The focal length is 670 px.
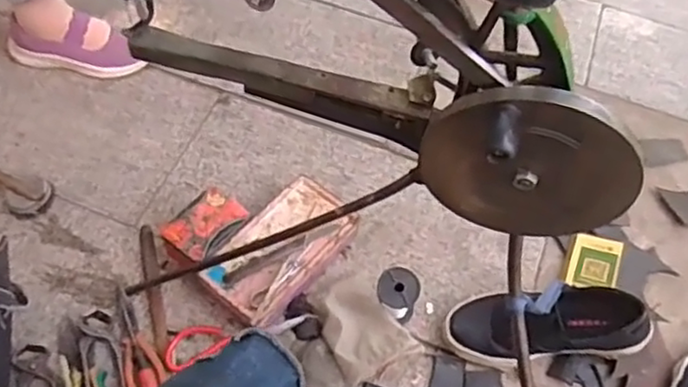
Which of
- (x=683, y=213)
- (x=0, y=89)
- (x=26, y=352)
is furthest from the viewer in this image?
(x=0, y=89)

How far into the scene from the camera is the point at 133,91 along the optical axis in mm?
1211

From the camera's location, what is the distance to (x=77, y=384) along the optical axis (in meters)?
0.878

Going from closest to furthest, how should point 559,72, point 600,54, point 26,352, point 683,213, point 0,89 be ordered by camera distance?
point 559,72
point 26,352
point 683,213
point 0,89
point 600,54

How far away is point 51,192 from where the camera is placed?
1.074m

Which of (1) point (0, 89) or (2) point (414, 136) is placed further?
(1) point (0, 89)

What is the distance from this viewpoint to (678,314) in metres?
1.008

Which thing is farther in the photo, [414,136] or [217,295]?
[217,295]

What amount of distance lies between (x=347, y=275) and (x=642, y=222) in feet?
1.601

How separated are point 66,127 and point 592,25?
3.494 feet

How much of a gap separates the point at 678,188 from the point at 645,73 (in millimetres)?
304

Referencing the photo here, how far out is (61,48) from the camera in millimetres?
1201

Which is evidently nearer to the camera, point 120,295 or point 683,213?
point 120,295

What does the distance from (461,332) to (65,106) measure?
79.0 cm

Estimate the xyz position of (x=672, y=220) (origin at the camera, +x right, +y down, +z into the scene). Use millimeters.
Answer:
(536, 44, 1091)

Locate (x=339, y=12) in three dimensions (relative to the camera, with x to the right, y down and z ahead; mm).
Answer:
(-10, -376, 1392)

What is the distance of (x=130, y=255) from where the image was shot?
1.028m

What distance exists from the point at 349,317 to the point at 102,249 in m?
0.398

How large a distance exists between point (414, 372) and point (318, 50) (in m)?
0.649

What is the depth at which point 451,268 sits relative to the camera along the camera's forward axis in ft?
3.398

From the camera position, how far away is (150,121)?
46.18 inches

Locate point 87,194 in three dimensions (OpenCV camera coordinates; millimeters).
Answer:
(-416, 2, 1088)

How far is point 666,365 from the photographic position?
37.34 inches
